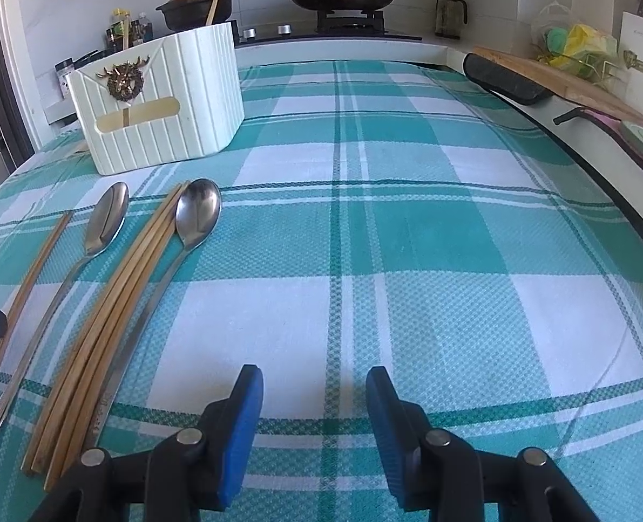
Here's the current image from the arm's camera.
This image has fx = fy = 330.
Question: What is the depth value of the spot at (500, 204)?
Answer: From the viewpoint of this photo, the spot at (500, 204) is 8.5 in away.

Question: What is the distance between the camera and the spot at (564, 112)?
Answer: The distance between the lens and the spot at (564, 112) is 10.8 in.

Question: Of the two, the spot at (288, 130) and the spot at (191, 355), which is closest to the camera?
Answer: Checking the spot at (288, 130) against the spot at (191, 355), the one with less depth is the spot at (191, 355).

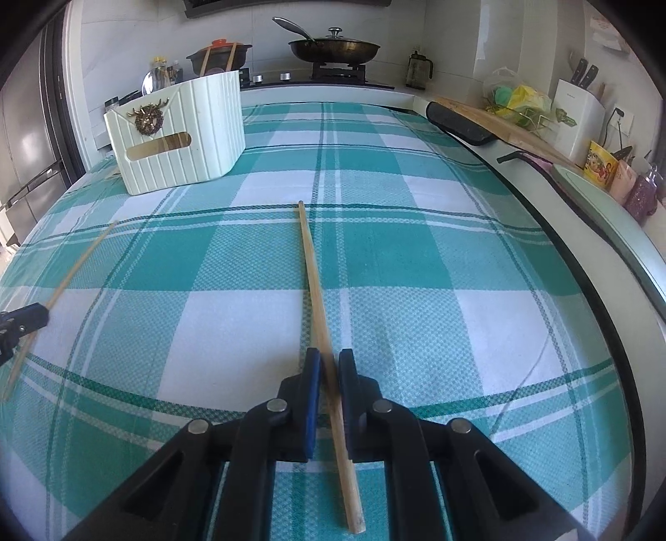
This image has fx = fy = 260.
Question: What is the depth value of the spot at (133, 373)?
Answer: From the viewpoint of this photo, the spot at (133, 373) is 4.4 in away.

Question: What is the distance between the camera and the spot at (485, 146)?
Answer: The distance between the lens and the spot at (485, 146) is 11.9 in.

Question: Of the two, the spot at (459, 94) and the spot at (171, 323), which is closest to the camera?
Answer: Checking the spot at (459, 94) against the spot at (171, 323), the one with less depth is the spot at (171, 323).

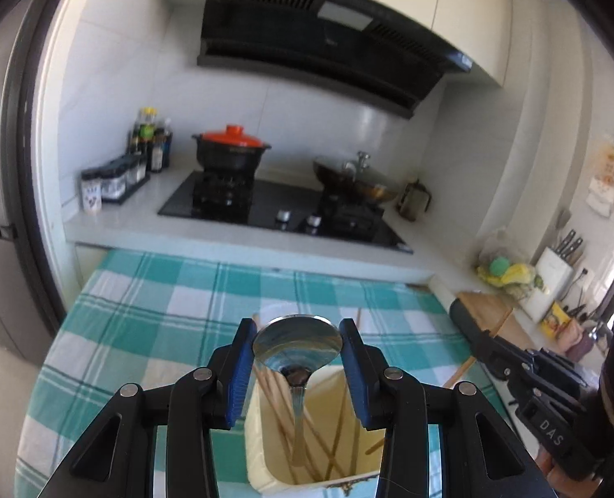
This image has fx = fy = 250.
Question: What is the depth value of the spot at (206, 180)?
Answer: From the viewpoint of this photo, the spot at (206, 180) is 27.3 in away.

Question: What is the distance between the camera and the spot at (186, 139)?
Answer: The distance between the lens and the spot at (186, 139) is 34.5 in.

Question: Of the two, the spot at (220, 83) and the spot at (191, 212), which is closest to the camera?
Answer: Checking the spot at (220, 83) against the spot at (191, 212), the one with less depth is the spot at (191, 212).

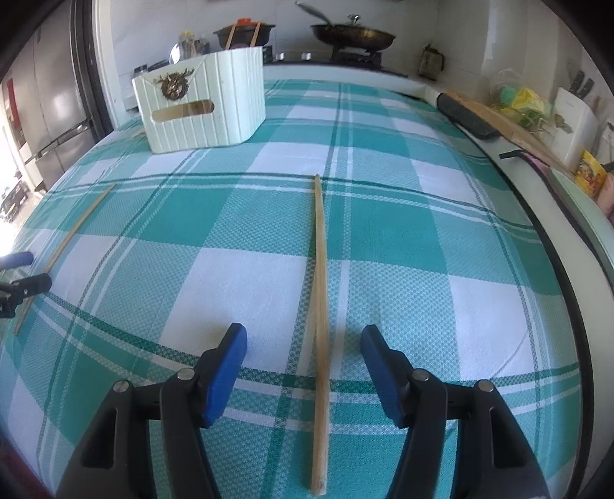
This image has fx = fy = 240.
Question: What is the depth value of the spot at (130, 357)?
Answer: From the viewpoint of this photo, the spot at (130, 357) is 4.2 in away.

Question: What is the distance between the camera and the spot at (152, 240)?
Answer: The distance between the lens and the spot at (152, 240) is 6.4 in.

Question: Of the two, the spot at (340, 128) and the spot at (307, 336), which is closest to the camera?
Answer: Checking the spot at (340, 128) against the spot at (307, 336), the one with less depth is the spot at (307, 336).

